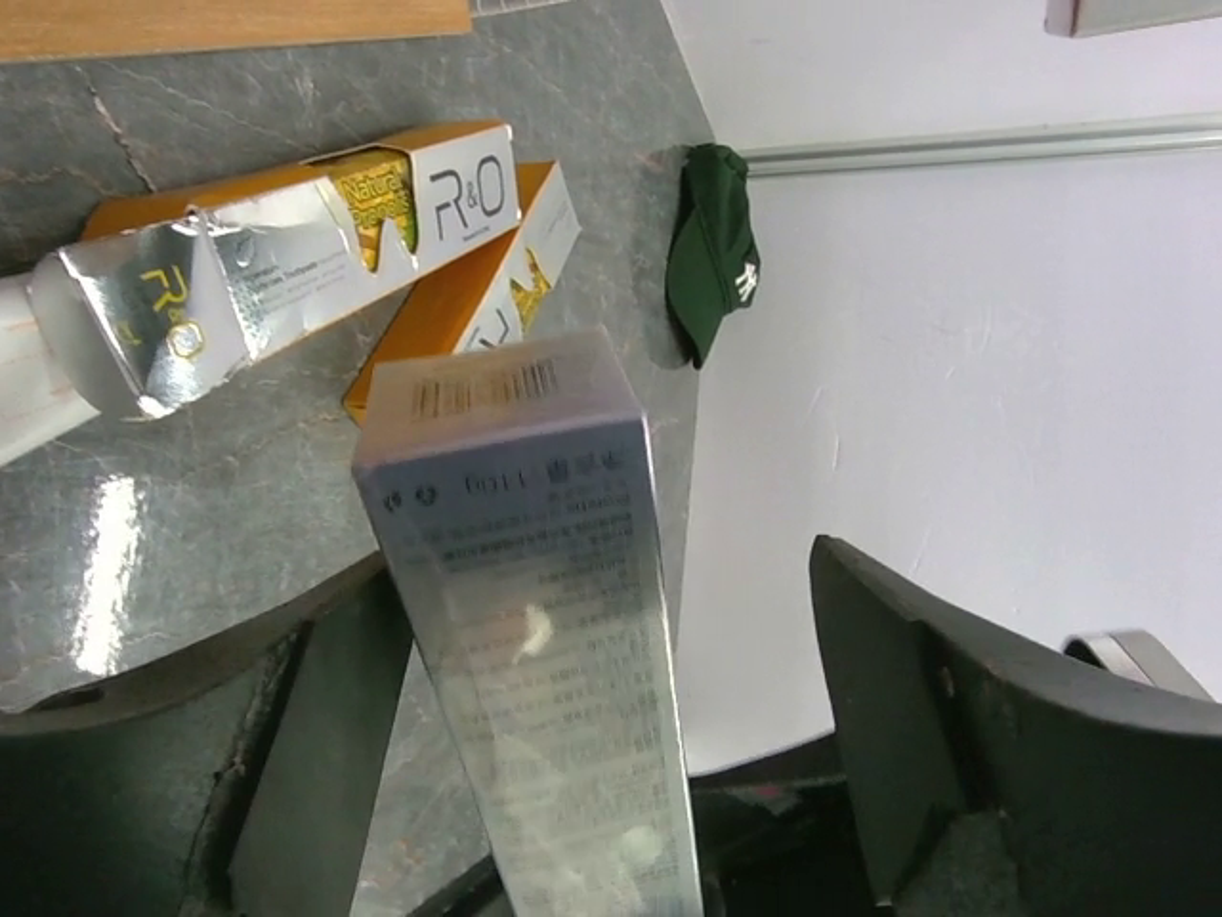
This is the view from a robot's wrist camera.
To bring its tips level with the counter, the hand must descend 171 millimetres.
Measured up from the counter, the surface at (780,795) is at 197 millimetres.
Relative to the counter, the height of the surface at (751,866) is 187 millimetres.
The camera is 221 millimetres above the counter.
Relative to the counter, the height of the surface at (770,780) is 194 millimetres.
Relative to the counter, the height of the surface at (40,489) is 0 millimetres.
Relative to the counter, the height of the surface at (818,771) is 207 millimetres.
